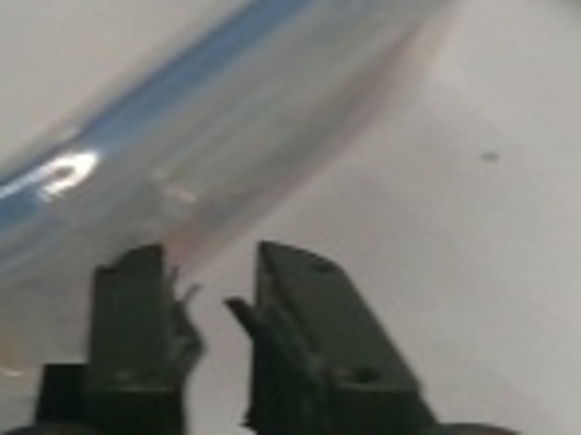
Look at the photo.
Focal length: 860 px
Looking at this photo, what's the depth of the point at [377, 120] in m? Leave out the unit.
0.175
Quick one: depth of the point at [369, 203] in m? Leave out the unit.
0.166
From where this photo was taken, how far away is the point at [318, 211] in m? Leave out the unit.
0.164
What's the camera's distance to the point at [468, 322] in m? Leave out the unit.
0.157
Compute the depth of the point at [488, 85] in camera coordinates. In m, please. Leave out the unit.
0.183
From this vantage point, how far off is the point at [559, 160] in m? Leave out the unit.
0.176
Quick check: how far is the point at [397, 92] from the point at [377, 120] in m? Leave out the unit.
0.008
how far is the point at [369, 203] from the point at [559, 160] in real life
In m, please. Leave out the unit.
0.038
